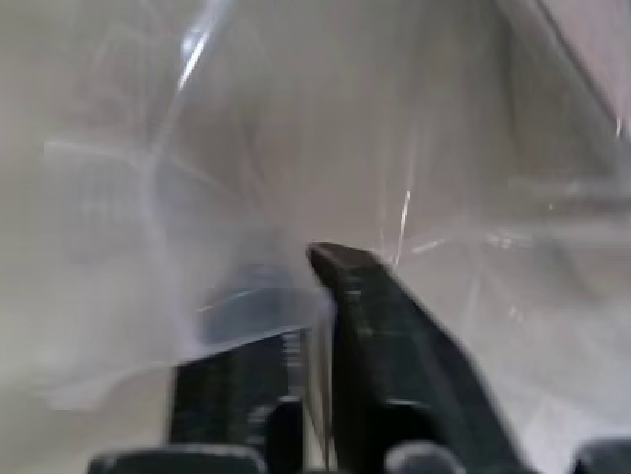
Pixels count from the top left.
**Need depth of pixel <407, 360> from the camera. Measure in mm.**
68 millimetres

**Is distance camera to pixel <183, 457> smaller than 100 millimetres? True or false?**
True

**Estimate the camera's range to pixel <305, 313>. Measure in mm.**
75 millimetres

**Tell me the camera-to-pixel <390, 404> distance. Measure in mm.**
64 millimetres

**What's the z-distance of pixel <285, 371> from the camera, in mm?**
66 millimetres

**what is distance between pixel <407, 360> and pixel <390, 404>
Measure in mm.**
6 millimetres

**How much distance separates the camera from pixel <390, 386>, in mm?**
65 millimetres

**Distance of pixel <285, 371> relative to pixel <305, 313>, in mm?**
11 millimetres

